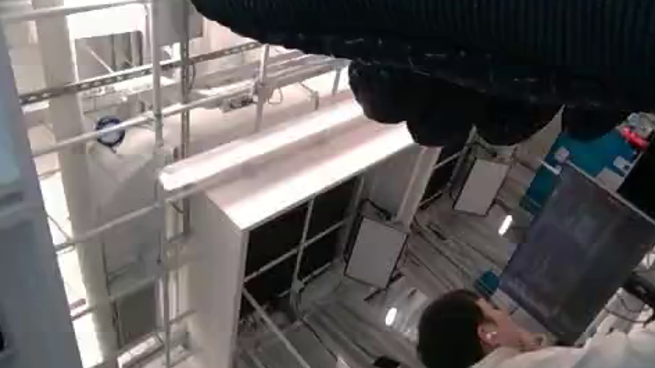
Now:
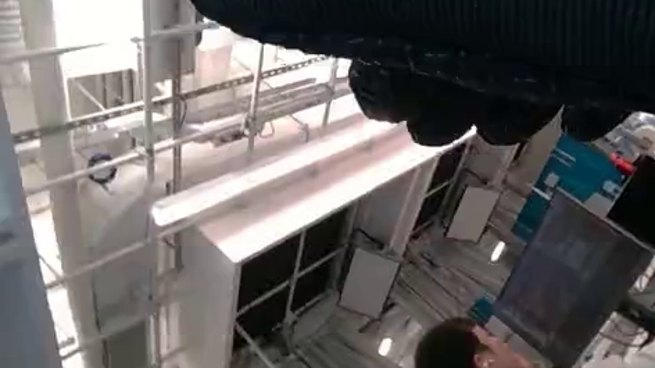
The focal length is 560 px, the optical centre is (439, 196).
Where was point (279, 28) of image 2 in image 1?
on the gripper
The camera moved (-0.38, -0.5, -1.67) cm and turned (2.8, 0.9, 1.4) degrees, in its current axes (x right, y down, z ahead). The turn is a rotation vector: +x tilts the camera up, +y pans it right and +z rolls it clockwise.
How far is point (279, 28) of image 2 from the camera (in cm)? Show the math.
In image 1: it moves with the camera, so can't triangulate
Estimated depth: about 7.8 cm
